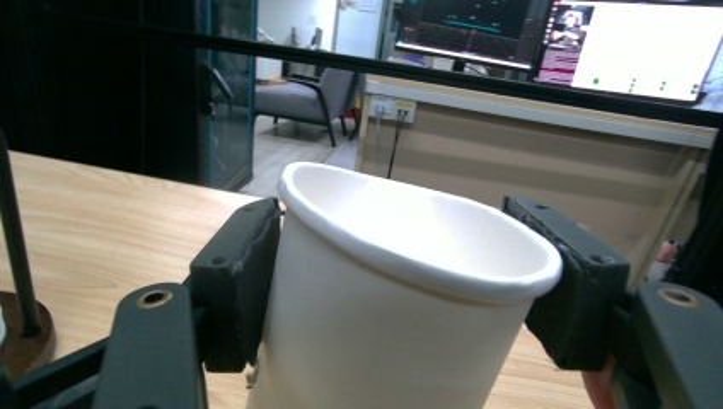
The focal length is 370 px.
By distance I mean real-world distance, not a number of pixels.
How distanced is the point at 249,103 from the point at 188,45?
34.06 inches

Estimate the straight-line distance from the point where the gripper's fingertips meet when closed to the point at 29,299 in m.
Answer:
0.19

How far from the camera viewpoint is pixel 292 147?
3079 mm

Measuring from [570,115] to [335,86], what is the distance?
2406 mm

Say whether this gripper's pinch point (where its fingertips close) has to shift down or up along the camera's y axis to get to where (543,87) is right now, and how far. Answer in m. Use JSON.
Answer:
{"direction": "up", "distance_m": 0.304}

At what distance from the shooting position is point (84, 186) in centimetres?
37.9

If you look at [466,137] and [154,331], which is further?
[466,137]

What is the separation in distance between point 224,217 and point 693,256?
1.29 m

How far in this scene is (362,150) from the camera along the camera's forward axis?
4.785 ft

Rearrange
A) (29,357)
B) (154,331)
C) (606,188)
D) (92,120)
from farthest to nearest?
(606,188)
(92,120)
(29,357)
(154,331)

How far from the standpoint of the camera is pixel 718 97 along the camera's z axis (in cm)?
146.5

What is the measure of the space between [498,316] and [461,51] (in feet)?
5.70

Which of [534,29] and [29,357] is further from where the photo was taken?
[534,29]

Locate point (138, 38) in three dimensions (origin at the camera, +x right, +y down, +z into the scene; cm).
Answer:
(-62.5, -46.9, 103.9)

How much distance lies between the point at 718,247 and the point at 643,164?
0.41 m

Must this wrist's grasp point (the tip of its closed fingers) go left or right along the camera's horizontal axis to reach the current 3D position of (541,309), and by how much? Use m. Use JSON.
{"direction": "right", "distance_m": 0.031}

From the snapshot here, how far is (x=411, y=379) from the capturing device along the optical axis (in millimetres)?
61

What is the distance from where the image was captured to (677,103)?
1.50 metres

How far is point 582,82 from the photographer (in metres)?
1.57

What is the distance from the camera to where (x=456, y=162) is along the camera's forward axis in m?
1.43

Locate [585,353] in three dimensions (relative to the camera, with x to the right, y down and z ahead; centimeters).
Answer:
(4.4, 2.9, 7.2)

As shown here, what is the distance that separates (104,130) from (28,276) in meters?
1.28

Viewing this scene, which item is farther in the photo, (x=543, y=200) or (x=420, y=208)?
(x=543, y=200)

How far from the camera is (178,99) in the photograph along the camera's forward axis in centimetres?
128.4

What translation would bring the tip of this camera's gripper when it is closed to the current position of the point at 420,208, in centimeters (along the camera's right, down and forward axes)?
(0.9, -0.5, 0.0)

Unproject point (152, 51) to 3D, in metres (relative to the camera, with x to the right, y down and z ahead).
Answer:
(-0.653, -0.479, 1.157)

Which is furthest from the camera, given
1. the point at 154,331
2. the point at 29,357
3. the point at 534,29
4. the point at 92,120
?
the point at 534,29
